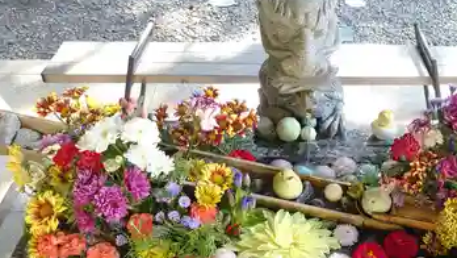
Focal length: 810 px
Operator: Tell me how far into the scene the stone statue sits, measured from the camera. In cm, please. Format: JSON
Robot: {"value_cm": 162}
